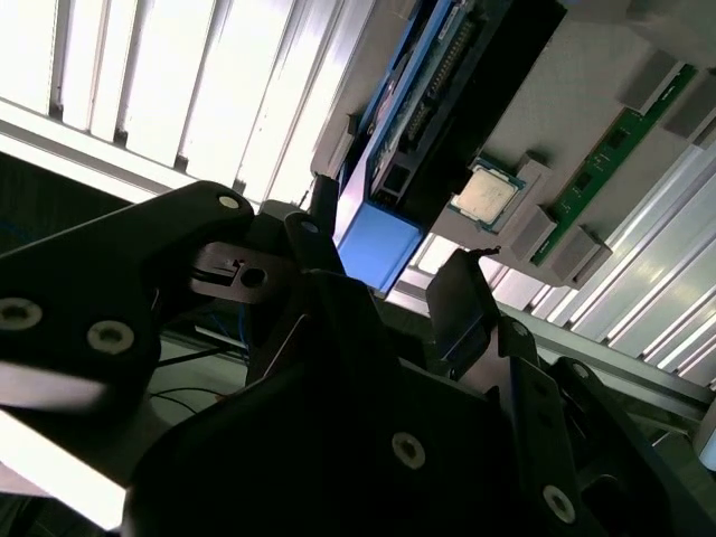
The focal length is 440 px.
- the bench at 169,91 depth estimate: 26.6 centimetres
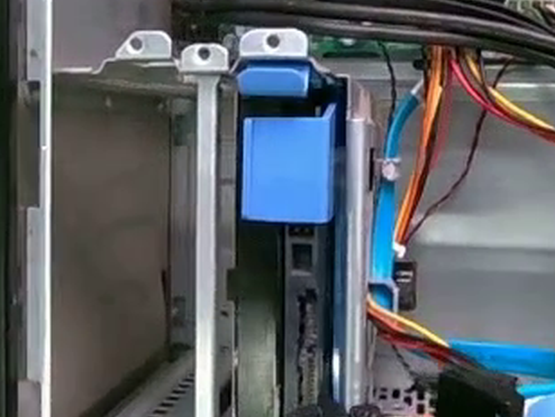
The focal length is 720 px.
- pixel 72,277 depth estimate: 24.4 centimetres
